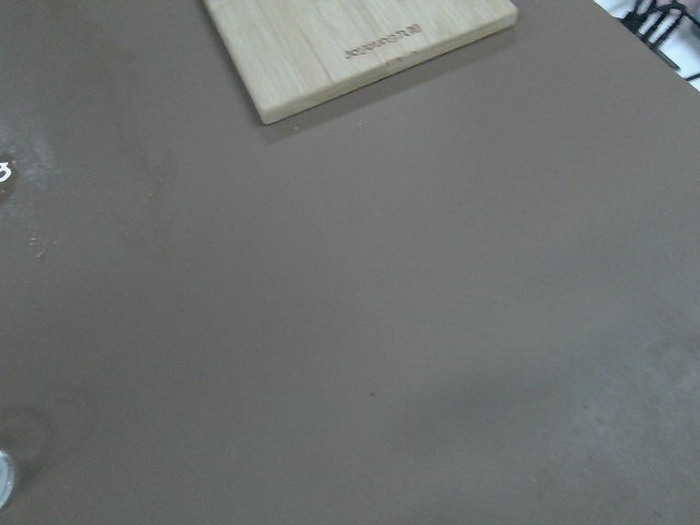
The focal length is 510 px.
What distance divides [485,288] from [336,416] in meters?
0.131

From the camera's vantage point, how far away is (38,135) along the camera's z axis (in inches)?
17.20

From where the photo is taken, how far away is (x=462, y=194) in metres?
0.379

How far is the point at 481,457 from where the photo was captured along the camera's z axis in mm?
300

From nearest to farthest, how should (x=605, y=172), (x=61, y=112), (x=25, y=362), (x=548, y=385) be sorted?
(x=548, y=385)
(x=25, y=362)
(x=605, y=172)
(x=61, y=112)

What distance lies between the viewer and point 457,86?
423mm

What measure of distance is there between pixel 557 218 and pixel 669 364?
4.69 inches

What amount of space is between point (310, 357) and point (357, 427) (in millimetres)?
54

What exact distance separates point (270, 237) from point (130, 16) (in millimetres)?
296

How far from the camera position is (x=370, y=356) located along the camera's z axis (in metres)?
0.331

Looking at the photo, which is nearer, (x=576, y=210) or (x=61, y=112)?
(x=576, y=210)

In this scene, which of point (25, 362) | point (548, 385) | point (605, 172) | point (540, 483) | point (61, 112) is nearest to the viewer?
point (540, 483)

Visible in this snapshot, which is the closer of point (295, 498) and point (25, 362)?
point (295, 498)

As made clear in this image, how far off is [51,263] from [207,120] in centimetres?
16.6

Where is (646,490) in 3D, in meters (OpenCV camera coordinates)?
(0.168, 0.131, 0.286)

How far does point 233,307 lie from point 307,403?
0.086 m

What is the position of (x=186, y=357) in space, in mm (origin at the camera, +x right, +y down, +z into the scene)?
(-111, 65, 340)

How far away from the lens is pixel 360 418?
31.5 centimetres

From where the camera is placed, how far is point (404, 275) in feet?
1.162

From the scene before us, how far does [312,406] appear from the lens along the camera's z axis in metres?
0.320

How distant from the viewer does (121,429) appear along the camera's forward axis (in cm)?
32.3

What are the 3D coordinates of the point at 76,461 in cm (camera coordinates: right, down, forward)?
(-17.3, 12.6, 31.6)

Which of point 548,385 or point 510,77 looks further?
point 510,77
